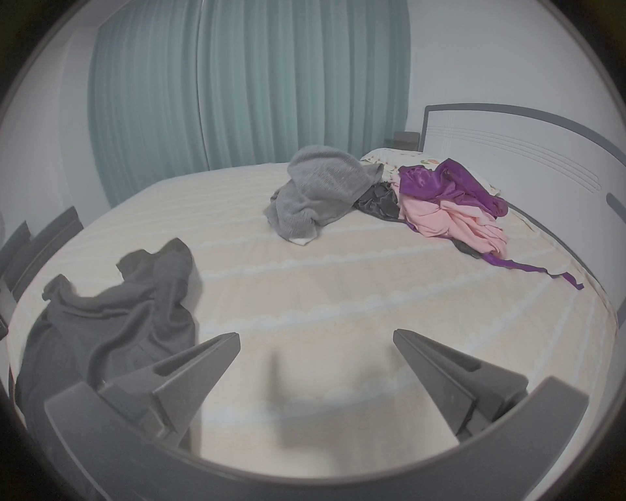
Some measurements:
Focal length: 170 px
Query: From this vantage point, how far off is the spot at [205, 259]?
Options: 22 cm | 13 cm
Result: 22 cm
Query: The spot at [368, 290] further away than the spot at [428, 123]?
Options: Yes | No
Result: No
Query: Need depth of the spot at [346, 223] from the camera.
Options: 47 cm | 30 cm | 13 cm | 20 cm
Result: 30 cm
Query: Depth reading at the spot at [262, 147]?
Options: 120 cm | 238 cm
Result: 120 cm
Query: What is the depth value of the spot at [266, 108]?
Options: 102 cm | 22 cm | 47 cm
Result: 102 cm
